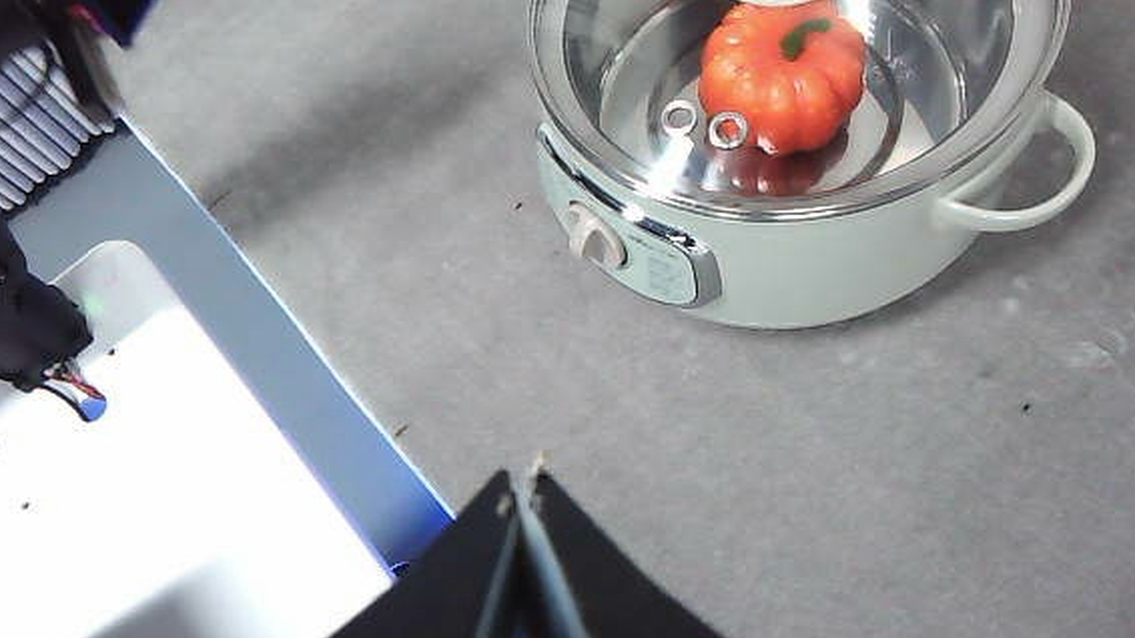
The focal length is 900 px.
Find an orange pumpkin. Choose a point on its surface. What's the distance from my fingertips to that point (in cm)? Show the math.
Where the fingertips would meet: at (520, 492), depth ≈ 13.4 cm
Orange pumpkin: at (779, 65), depth ≈ 44.0 cm
Forward = object depth - fingertip depth = 44.0 - 13.4 = 30.6 cm
Right of the fingertips ≈ 12.5 cm
Down from the fingertips ≈ -14.9 cm
Straight-line distance = sqrt(forward^2 + right^2 + down^2) = sqrt(30.6^2 + 12.5^2 + (-14.9)^2) = 36.3 cm
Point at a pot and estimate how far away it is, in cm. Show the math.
Pixel: (734, 235)
Opposite edges: (536, 83), (1043, 83)
Apparent size = 1043 - 536 = 507 px
Real size ≈ 21.9 cm
Depth = focal length * real size / apparent size = 900 * 21.9 / 507 = 38.9 cm
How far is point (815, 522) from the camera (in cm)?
45.5
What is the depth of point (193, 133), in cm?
64.8
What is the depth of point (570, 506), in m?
0.116
